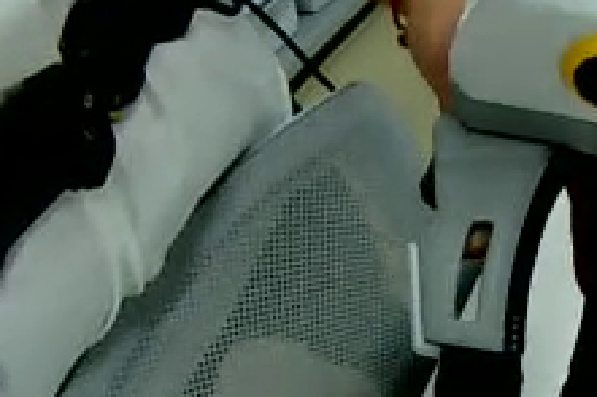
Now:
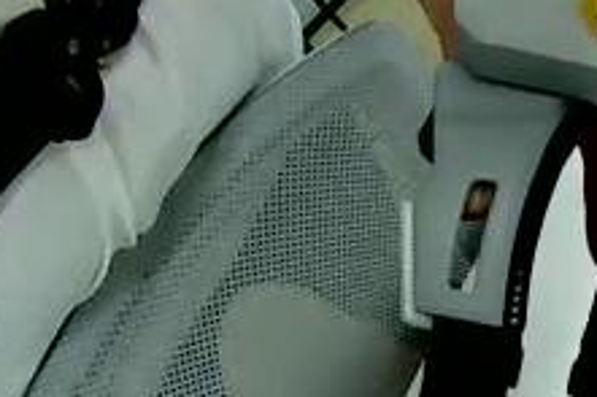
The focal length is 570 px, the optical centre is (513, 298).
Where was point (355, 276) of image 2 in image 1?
[345, 325]
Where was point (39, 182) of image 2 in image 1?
[53, 228]
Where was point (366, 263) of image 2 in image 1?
[355, 312]
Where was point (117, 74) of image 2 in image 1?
[127, 127]
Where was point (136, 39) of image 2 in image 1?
[143, 95]
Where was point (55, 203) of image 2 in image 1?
[68, 249]
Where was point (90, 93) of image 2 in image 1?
[104, 144]
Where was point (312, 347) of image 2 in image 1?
[308, 393]
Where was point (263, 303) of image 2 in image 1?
[255, 355]
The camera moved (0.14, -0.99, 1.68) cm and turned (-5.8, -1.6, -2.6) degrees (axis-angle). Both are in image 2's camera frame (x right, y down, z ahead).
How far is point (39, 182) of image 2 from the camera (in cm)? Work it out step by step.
In image 1: (53, 228)
Lens distortion: too large to triangulate
Depth ≈ 14.9 cm
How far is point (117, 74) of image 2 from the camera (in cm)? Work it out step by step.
In image 1: (127, 127)
Lens distortion: too large to triangulate
Depth ≈ 16.7 cm
